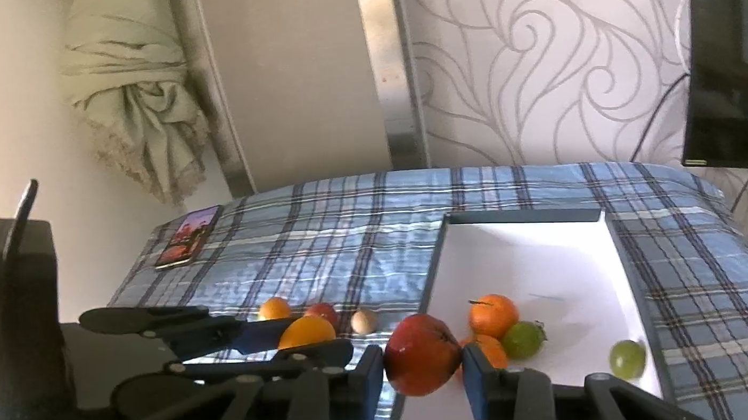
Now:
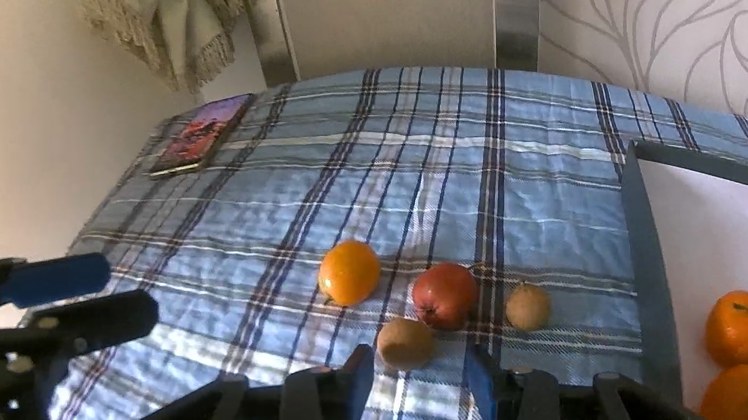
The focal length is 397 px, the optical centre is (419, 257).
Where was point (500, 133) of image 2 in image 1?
[378, 220]
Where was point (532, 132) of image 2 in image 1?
[400, 216]
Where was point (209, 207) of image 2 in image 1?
[198, 287]
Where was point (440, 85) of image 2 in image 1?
[342, 191]
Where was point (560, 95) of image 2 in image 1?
[425, 184]
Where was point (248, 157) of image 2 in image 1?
[221, 254]
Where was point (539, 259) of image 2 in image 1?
[380, 297]
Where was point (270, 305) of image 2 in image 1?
hidden
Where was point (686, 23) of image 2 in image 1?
[543, 94]
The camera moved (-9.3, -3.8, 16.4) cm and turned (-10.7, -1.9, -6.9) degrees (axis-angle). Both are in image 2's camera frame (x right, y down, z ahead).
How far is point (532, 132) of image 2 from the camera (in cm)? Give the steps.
In image 1: (400, 216)
Lens distortion: too large to triangulate
Depth ≈ 31.9 cm
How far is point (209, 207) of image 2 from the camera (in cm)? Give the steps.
In image 1: (198, 287)
Lens distortion: too large to triangulate
Depth ≈ 28.7 cm
